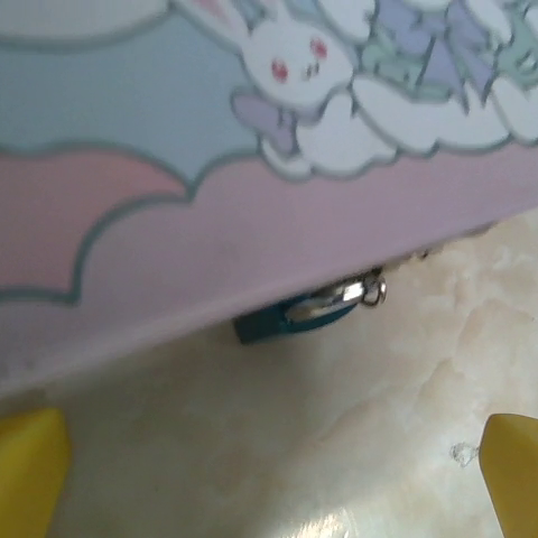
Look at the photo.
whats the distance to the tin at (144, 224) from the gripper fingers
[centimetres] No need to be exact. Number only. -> 7
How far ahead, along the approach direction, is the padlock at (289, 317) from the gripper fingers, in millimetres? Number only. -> 14
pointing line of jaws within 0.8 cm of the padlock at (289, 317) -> No.
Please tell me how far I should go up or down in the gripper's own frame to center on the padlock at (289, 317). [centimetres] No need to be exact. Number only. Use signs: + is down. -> -2
